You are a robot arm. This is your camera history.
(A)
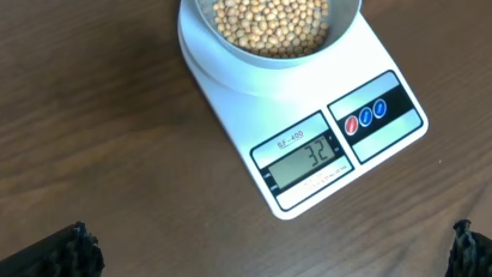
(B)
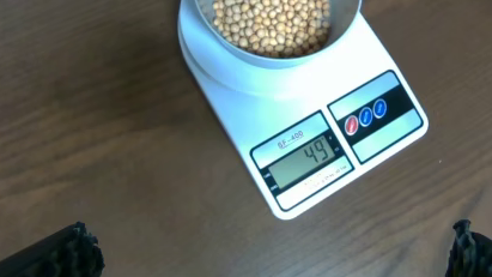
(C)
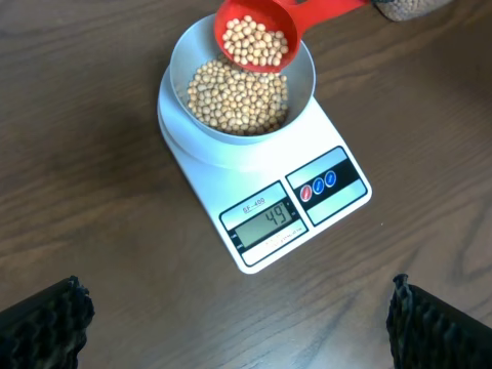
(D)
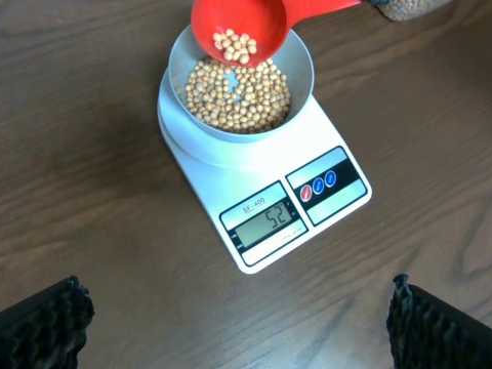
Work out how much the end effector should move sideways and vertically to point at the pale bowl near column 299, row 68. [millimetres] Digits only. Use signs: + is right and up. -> [+51, +36]
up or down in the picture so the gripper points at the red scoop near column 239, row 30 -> up
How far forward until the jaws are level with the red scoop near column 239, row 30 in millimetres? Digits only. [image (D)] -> 185
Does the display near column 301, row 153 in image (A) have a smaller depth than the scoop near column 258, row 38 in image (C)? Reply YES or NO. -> NO
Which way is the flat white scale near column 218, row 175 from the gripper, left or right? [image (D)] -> left
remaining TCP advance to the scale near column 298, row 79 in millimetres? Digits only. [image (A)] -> 223
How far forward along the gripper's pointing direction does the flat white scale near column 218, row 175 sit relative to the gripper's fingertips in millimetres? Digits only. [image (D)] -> 209
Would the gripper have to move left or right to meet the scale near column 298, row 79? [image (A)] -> right
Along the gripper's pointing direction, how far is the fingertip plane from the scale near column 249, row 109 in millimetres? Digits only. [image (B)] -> 208
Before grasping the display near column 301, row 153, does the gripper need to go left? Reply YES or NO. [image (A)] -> NO
